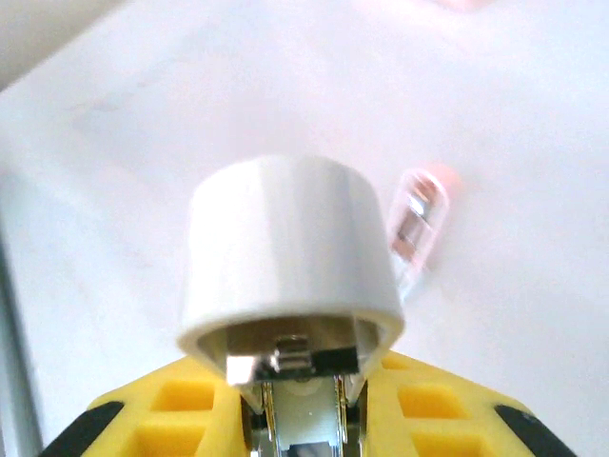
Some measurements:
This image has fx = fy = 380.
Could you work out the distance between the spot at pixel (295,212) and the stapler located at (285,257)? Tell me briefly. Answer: Best guess: 0.8 cm.
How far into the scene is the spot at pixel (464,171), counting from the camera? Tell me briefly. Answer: Somewhere near 24.4 cm.
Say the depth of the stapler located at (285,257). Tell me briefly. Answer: About 5.1 cm.
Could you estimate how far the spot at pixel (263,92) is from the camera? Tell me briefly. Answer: 34.0 cm, roughly.
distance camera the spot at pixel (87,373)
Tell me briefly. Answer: Close to 26.0 cm.
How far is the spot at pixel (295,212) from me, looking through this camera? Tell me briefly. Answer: It's about 5.5 cm away.
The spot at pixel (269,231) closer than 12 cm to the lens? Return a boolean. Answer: True
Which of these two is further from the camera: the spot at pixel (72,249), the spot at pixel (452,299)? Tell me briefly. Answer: Looks like the spot at pixel (72,249).
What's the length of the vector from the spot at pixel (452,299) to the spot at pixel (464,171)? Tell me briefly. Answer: About 8.7 cm, straight-line.
